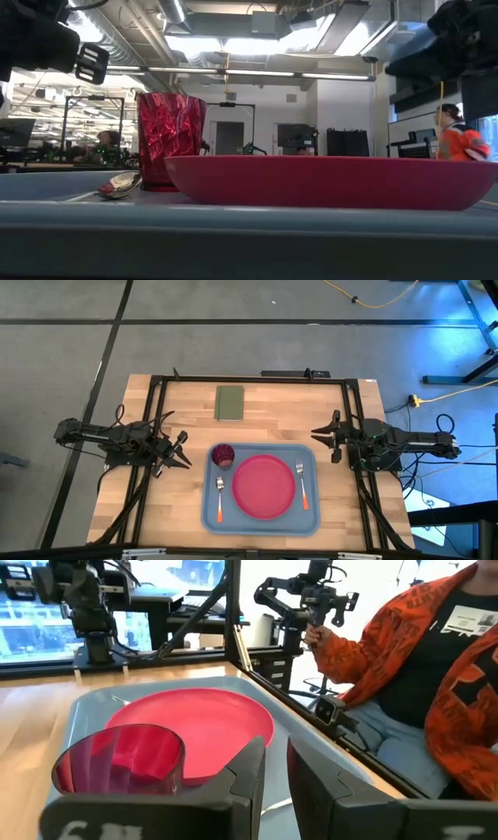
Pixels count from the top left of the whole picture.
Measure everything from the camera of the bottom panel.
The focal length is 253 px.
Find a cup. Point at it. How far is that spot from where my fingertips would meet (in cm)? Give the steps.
Where the fingertips would meet: at (275, 746), depth ≈ 11.0 cm
Cup: at (121, 757), depth ≈ 24.5 cm
Forward = object depth − fingertip depth = 24.5 − 11.0 = 13.5 cm
Right of the fingertips ≈ -13.8 cm
Down from the fingertips ≈ 3.6 cm
Total distance = √(forward² + right² + down²) = √(13.5² + (-13.8)² + 3.6²) = 19.6 cm
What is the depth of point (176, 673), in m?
0.750
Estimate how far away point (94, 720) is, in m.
0.470
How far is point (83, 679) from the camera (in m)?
0.676
